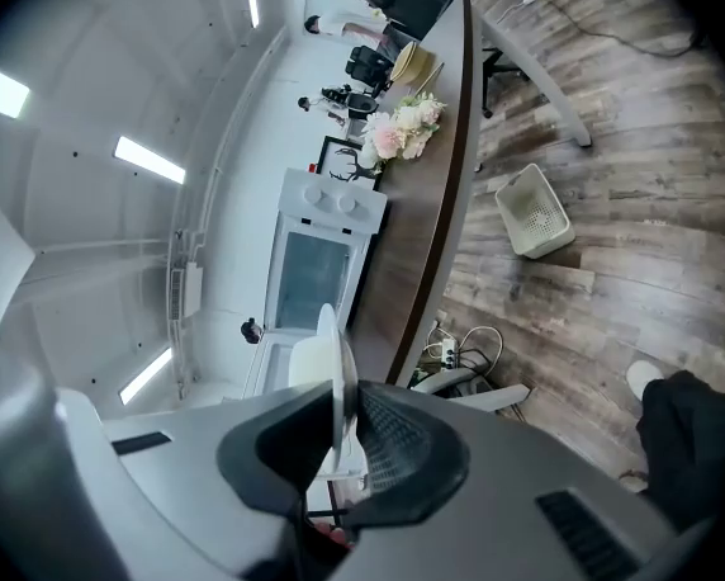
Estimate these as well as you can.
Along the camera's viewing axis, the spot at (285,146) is 2987 mm out.
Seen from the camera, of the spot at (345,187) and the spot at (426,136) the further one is the spot at (345,187).
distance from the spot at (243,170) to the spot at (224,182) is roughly 431 mm
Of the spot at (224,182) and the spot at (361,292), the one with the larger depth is the spot at (224,182).
